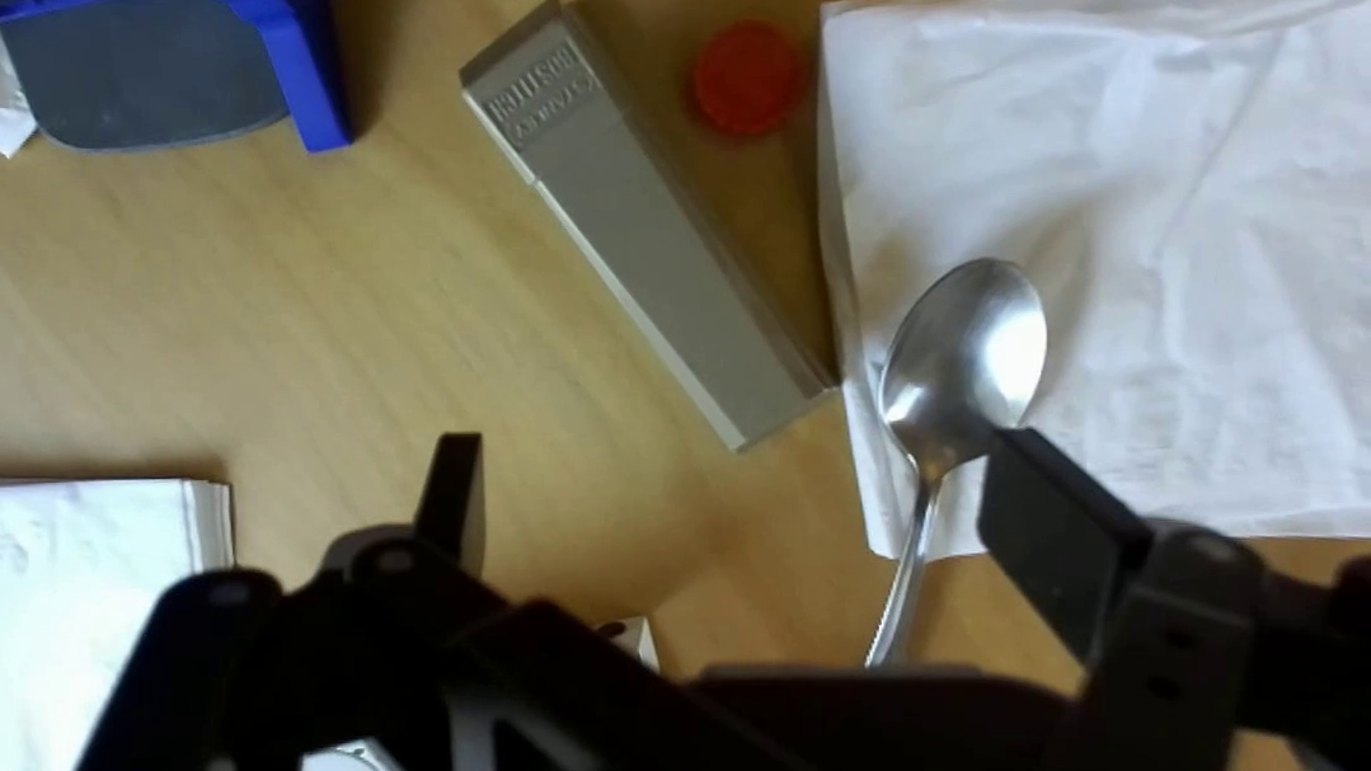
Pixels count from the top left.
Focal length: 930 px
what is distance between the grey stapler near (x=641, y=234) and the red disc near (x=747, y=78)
0.068 m or so.
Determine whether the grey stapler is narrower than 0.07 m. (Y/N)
Y
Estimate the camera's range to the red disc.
It's 0.269 m away.
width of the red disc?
About 0.034 m.
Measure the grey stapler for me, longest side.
Looks like 0.124 m.
